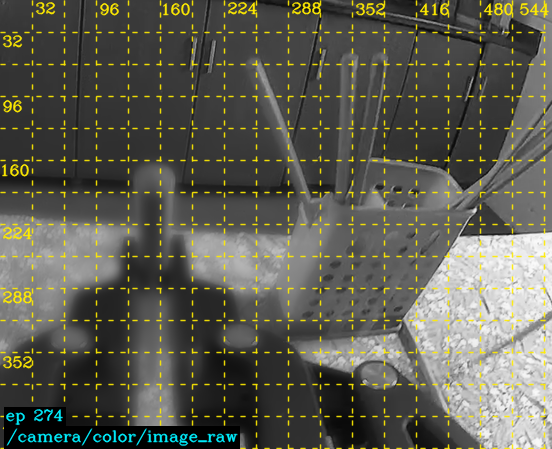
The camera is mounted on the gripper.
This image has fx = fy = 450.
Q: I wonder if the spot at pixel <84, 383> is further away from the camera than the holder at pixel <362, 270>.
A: no
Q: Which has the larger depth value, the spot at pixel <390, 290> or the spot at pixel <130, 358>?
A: the spot at pixel <390, 290>
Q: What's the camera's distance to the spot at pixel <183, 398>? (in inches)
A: 2.9 inches
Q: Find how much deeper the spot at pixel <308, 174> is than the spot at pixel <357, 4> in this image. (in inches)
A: 12.7 inches
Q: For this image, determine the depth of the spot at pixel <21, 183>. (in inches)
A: 56.2 inches
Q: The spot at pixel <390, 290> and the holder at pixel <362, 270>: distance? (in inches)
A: 1.9 inches
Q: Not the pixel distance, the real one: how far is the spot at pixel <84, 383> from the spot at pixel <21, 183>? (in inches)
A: 64.0 inches
